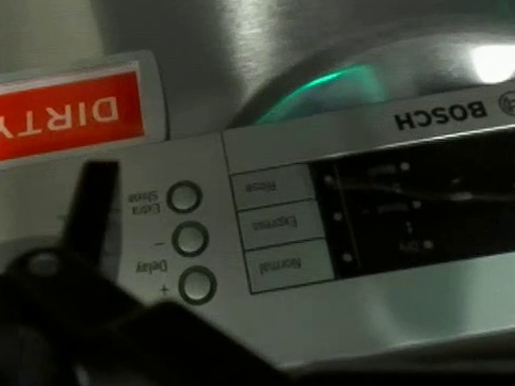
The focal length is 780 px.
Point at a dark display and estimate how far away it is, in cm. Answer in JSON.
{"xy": [424, 204], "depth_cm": 27.8}
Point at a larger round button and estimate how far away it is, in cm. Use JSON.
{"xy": [197, 284], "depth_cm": 27.1}
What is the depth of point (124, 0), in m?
0.371
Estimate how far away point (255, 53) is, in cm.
34.2
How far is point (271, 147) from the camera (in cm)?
29.4
